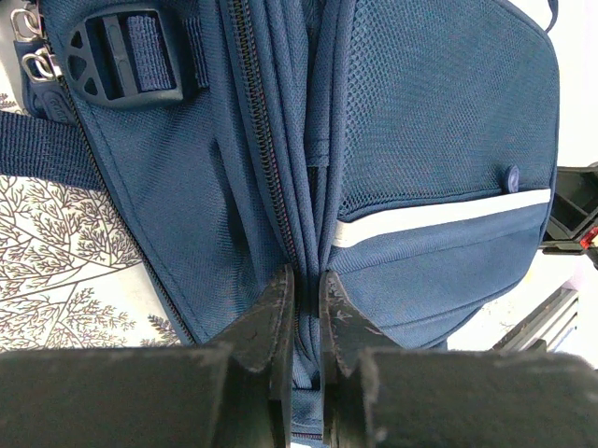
From the camera, how far is the spot at (597, 202) (cm)? Tell me briefly.
31.5 cm or so.
From the camera, how far is the spot at (511, 27) (cm)? Tell me briefly.
20.5 cm or so.
From the camera, how far is the spot at (405, 369) (cm)? Tell me briefly.
3.3 cm or so.
From the camera, how far is the spot at (183, 329) (cm)? Tell me briefly.
18.5 cm or so.
From the camera, how far is the spot at (205, 166) (cm)? Tell me briefly.
14.4 cm or so.
